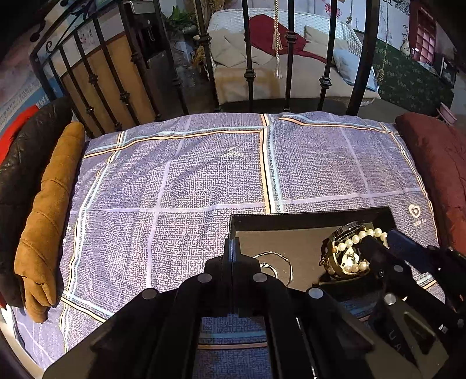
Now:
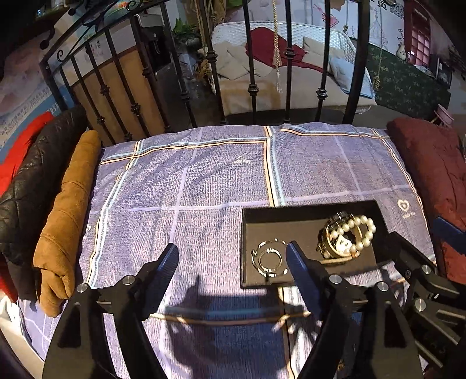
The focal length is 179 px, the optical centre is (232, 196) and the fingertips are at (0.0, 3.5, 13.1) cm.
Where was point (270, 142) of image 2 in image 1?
[268, 132]
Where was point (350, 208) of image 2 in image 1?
[360, 214]
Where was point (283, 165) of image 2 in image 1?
[282, 159]
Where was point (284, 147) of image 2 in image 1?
[284, 138]
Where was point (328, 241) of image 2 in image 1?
[334, 256]
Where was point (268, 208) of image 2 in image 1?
[262, 214]
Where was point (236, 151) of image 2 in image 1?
[227, 142]
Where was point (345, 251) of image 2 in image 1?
[353, 268]
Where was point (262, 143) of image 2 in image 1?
[258, 133]
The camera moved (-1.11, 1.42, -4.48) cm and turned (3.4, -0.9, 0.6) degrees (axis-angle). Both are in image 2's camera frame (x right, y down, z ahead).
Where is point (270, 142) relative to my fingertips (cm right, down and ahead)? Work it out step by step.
Match in image 1: (268, 132)
Lens distortion: small
Without the rotation = (268, 132) rotated by (-3.4, 0.9, -0.6) degrees = (270, 143)
Shift in y = 143 − 142 = 1 px, too small to triangulate
Depth by eye ≈ 31.6 cm
Right of the camera ≈ 7.0 cm
Down from the camera ≈ -10.1 cm
Offset = (right, down, depth) − fingertips = (7.0, -10.1, 31.6) − (0.0, 3.5, 13.1) = (7.0, -13.6, 18.5) cm
Would closing now pinch that exact spot? no
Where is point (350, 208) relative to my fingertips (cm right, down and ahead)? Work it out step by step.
Match in image 1: (360, 214)
Lens distortion: too large to triangulate
Depth by eye ≈ 20.8 cm
Right of the camera ≈ 16.2 cm
Down from the camera ≈ 1.6 cm
Offset = (right, down, depth) − fingertips = (16.2, 1.6, 20.8) − (0.0, 3.5, 13.1) = (16.2, -1.9, 7.7) cm
Would closing now pinch that exact spot? no
